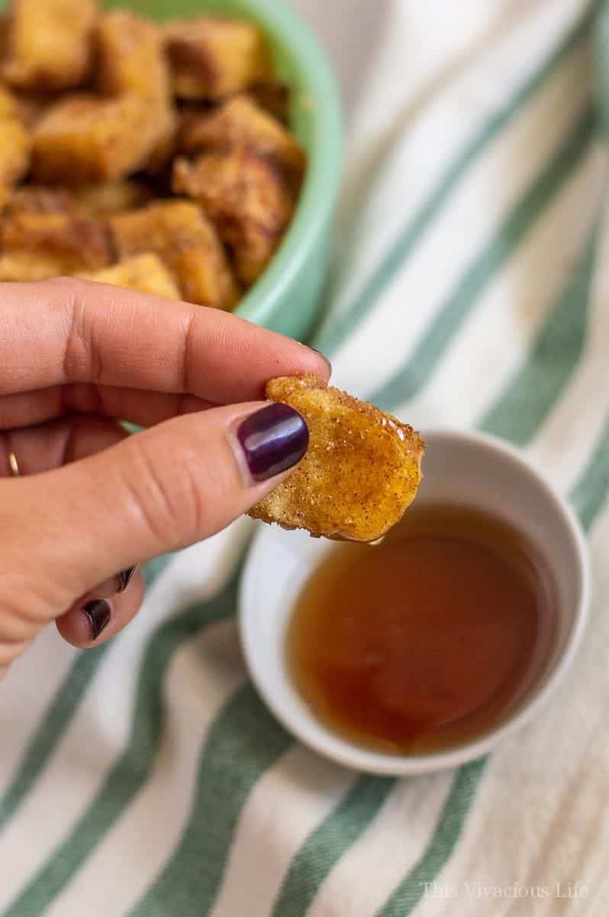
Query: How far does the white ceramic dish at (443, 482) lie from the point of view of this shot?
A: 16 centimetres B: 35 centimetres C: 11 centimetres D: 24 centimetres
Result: B
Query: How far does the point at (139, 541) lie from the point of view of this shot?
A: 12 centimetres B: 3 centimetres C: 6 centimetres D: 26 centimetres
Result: D
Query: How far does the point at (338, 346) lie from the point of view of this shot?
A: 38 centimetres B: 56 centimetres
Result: A
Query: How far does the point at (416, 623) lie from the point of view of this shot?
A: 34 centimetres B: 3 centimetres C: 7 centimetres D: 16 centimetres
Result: A
